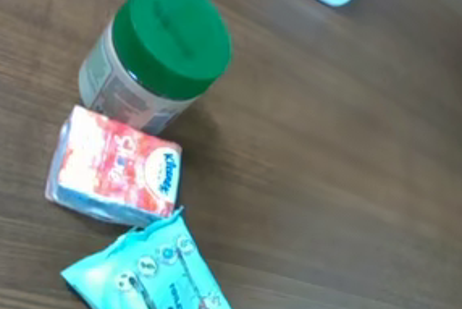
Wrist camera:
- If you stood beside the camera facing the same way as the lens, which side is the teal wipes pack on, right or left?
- Left.
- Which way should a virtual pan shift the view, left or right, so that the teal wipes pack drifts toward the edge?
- Right.
